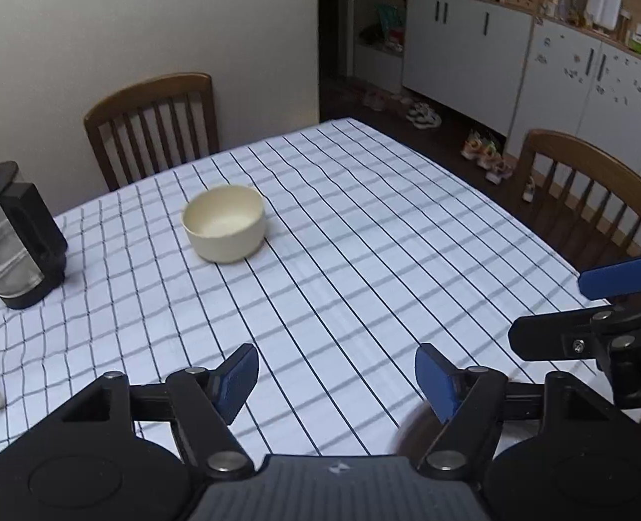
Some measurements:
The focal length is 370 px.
| deeper of point (417, 143) and point (612, 36) | point (417, 143) |
| sensor-to-point (501, 184) distance (meters) | 1.93 |
| point (540, 399) depth estimate (meters) | 0.08 |
| range point (612, 36) to point (173, 311) (meters) | 2.30 |
